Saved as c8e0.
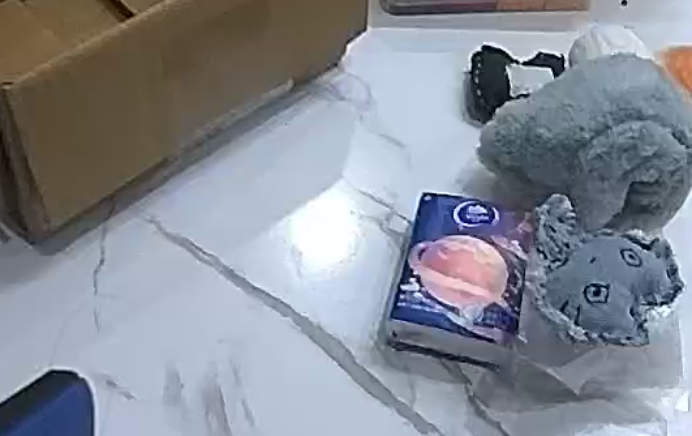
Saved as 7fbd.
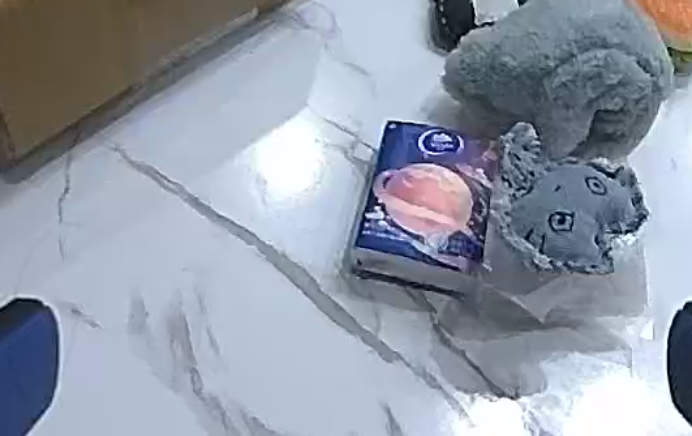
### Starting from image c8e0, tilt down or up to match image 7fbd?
down

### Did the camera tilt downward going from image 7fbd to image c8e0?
no

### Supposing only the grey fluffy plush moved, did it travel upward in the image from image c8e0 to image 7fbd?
yes

